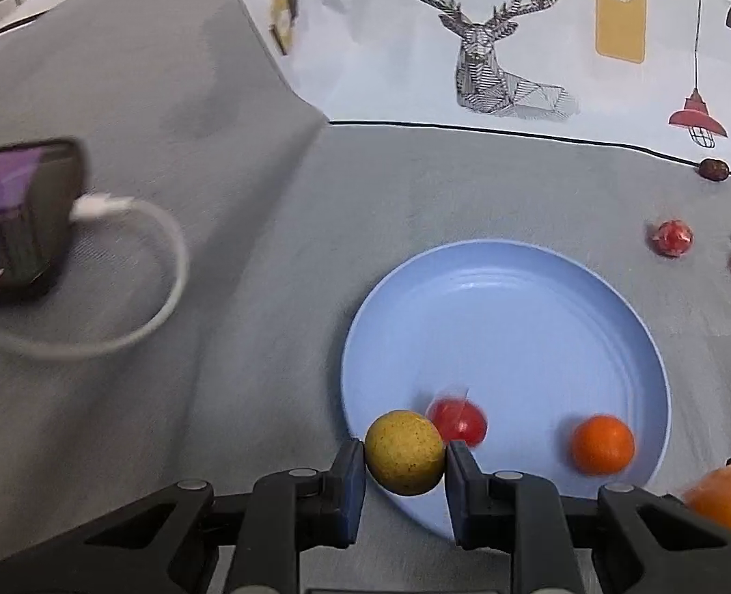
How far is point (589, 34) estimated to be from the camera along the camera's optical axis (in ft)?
1.460

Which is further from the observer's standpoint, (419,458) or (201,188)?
(201,188)

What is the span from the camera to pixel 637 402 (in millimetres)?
277

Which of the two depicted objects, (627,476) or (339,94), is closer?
(627,476)

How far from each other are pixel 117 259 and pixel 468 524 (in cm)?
16.0

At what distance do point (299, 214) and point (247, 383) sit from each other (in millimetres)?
136

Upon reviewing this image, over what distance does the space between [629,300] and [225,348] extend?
281 mm

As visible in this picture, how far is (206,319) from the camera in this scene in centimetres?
27.5

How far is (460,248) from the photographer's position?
32.4cm

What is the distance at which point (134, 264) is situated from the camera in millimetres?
191

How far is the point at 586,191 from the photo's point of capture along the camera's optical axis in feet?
1.300

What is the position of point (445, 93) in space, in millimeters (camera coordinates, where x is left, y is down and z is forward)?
(-74, -196, 458)

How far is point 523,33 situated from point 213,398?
1.470ft

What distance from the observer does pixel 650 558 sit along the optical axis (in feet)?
0.198

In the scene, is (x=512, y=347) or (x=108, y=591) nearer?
(x=108, y=591)

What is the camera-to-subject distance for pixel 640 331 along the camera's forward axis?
29.1 cm

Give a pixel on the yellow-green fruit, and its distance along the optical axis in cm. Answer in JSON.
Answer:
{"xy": [406, 452], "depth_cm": 13.3}

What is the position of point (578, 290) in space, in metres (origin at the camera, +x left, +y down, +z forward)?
(-0.140, -0.005, 0.316)
